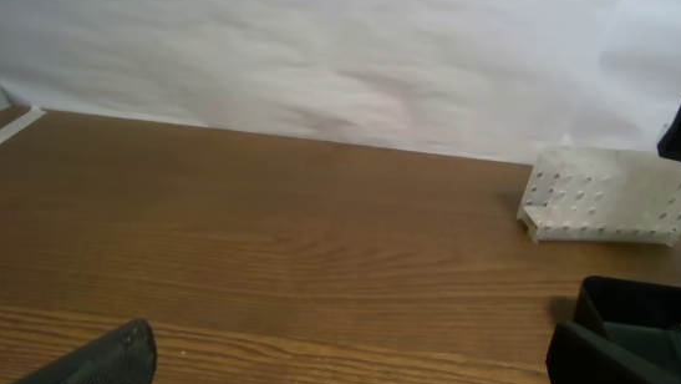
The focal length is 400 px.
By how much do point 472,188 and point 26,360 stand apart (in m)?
0.49

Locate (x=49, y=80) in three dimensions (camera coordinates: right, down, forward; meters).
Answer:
(-0.458, -0.175, 0.641)

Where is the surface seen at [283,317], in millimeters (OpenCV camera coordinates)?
(-46, 101, 327)

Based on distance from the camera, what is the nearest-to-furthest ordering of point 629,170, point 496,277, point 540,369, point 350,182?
point 540,369
point 496,277
point 629,170
point 350,182

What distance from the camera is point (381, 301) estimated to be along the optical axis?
1.151ft

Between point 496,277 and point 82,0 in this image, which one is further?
point 82,0

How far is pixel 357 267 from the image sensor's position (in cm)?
38.7

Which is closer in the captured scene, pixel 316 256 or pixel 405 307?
pixel 405 307

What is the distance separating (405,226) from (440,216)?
5.3 cm

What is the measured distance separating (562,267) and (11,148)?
0.69 metres

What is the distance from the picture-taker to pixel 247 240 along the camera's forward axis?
41.0cm

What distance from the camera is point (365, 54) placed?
57.5cm

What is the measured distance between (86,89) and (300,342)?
569 millimetres

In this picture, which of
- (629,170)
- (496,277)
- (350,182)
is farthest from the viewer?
(350,182)

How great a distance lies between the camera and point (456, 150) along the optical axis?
0.63m

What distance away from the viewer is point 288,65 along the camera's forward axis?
23.32 inches

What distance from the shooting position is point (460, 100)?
1.954 feet

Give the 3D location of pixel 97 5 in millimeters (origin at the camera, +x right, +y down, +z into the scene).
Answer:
(-345, -264, 578)

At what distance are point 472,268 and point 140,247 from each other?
324 millimetres

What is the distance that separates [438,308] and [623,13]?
47.5cm

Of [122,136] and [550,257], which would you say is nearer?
[550,257]

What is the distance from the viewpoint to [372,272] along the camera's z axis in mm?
383

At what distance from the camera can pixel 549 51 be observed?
55.2 cm
